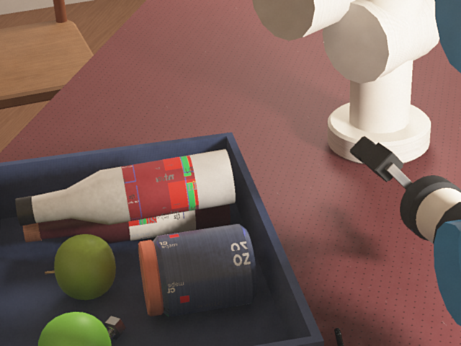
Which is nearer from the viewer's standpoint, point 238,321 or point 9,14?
point 238,321

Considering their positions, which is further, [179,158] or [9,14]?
[9,14]

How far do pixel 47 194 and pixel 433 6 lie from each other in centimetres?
53.2

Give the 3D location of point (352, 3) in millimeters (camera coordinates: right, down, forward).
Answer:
(147, -204, 1102)

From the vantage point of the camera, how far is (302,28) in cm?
108.2

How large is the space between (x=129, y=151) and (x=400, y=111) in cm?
35.4

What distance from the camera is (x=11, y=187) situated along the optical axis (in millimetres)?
1090

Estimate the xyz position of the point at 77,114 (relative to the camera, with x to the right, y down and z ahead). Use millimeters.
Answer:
(-227, -87, 1356)

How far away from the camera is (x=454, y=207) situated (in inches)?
32.05

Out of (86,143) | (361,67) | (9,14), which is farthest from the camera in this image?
(9,14)

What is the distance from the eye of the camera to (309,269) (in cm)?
99.7

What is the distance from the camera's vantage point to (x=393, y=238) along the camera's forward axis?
40.92 inches

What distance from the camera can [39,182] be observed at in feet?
3.591

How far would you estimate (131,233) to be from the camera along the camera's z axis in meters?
1.026

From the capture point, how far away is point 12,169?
1.079 m

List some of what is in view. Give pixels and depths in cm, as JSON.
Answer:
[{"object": "jar", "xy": [198, 270], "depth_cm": 88.8}]

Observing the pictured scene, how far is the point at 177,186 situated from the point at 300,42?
66.1 centimetres

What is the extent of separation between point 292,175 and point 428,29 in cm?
25.0
